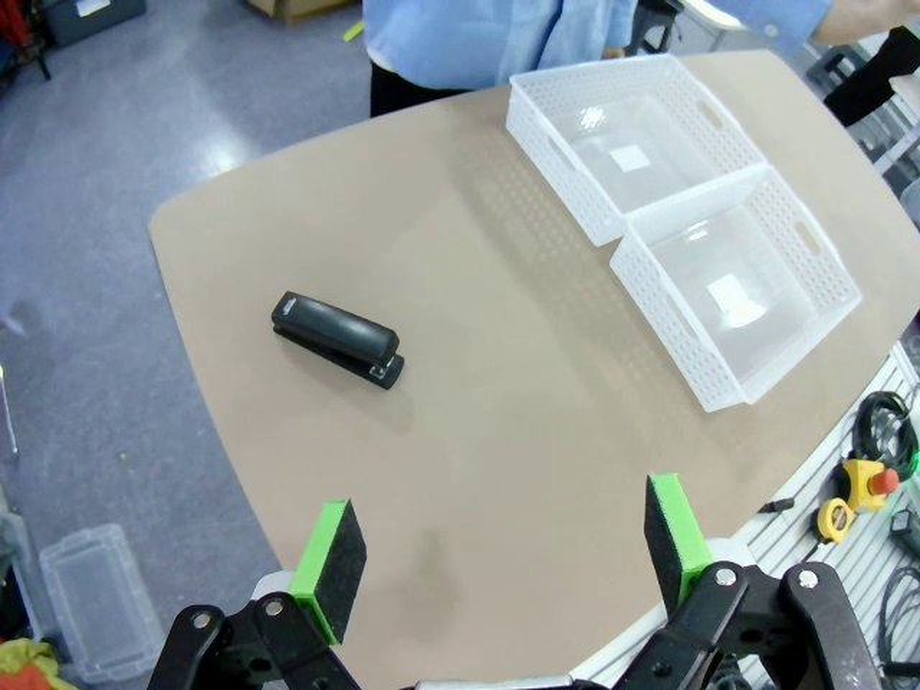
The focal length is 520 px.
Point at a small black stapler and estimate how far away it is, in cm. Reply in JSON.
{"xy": [355, 344], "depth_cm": 40.5}
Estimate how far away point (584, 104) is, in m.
0.62
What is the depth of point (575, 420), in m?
0.48
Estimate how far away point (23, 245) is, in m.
1.36
